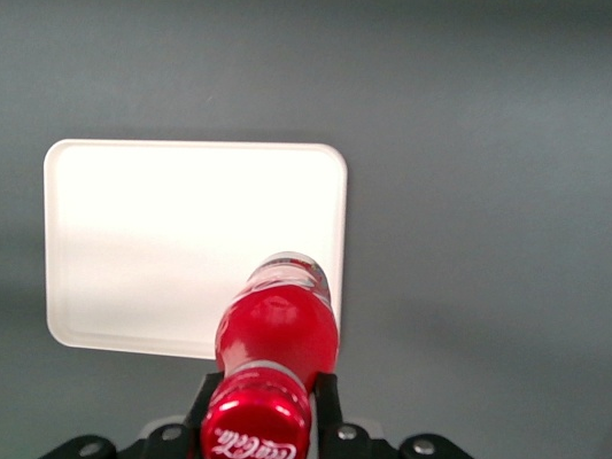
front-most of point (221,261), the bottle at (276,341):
bottle at (276,341)
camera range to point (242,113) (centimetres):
52
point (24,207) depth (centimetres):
55
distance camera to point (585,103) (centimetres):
49
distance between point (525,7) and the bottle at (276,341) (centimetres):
50
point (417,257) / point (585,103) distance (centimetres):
24
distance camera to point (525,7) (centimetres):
49
